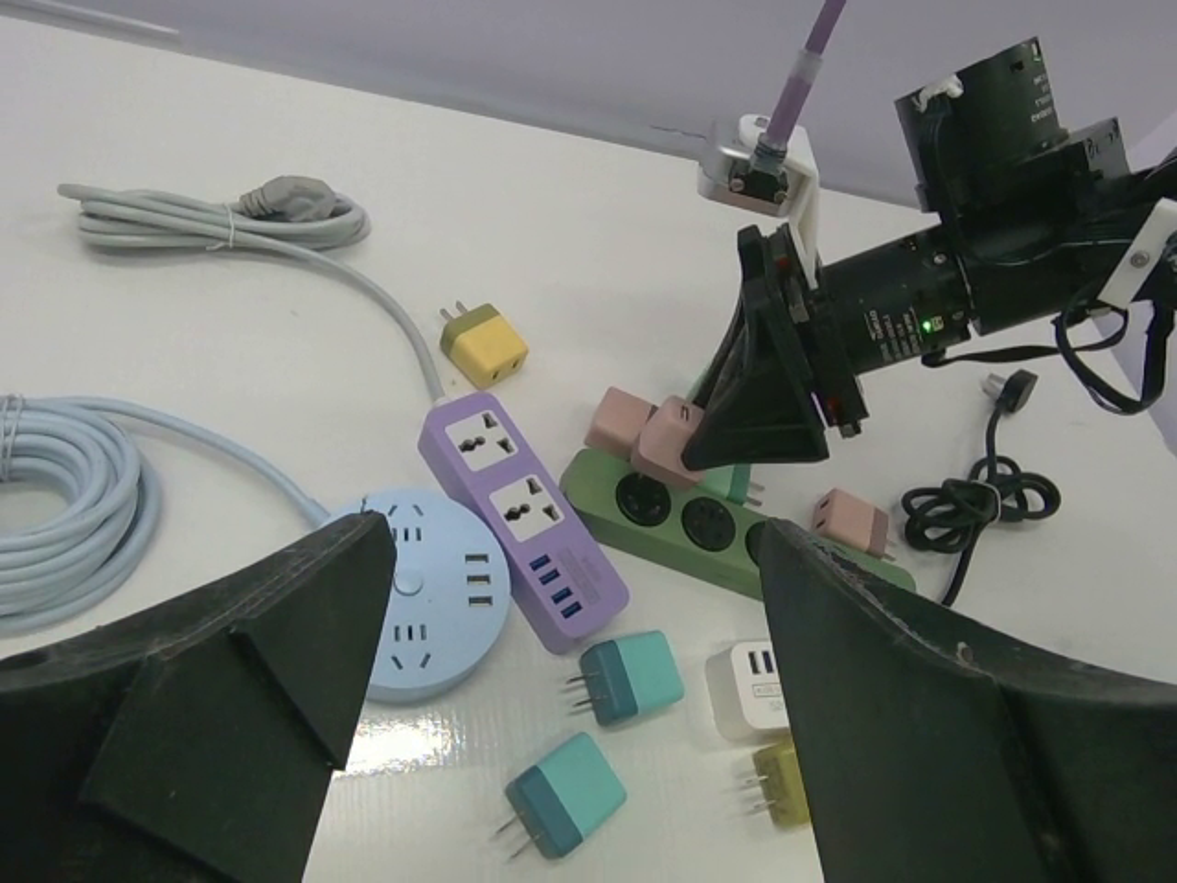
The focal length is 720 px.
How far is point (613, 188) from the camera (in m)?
0.640
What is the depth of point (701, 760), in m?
0.403
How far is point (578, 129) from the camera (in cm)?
70.1
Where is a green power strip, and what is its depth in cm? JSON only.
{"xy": [688, 532], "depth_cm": 44.4}
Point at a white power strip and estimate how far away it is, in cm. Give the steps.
Location: (742, 672)
Opposite edges: (737, 645), (754, 737)
Apparent span = √((754 - 737)² + (737 - 645)²) = 94 px
True span ≈ 5.0 cm
Distance = focal length × true span / apparent span = 720 × 5.0 / 94 = 38.3 cm
